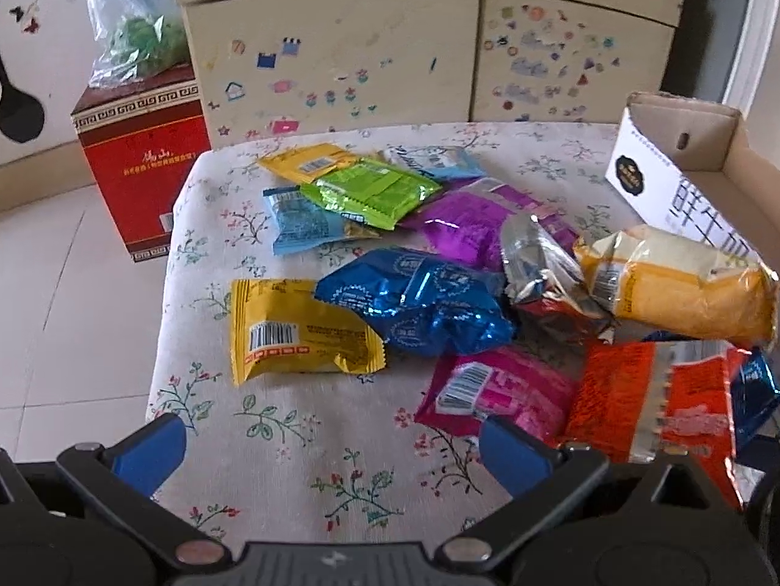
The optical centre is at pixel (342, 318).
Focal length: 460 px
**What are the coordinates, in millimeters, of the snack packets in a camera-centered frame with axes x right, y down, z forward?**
(38, -3, 198)

